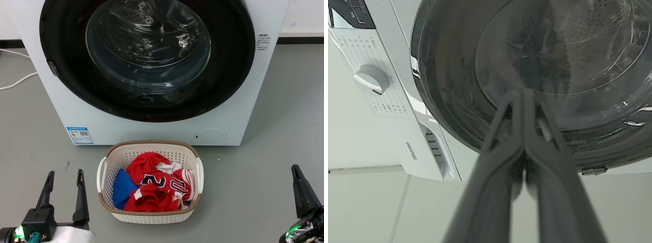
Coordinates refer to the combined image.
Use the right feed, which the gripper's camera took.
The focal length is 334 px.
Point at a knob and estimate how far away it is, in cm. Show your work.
Pixel: (371, 78)
Edges: (359, 69), (388, 87)
Apparent size = √((388 − 359)² + (87 − 69)²) = 34 px
Real size ≈ 5.4 cm
Distance from the camera = focal length × real size / apparent size = 334 × 5.4 / 34 = 53.0 cm
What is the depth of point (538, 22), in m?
0.514
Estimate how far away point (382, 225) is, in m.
1.494
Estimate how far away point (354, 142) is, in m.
1.608
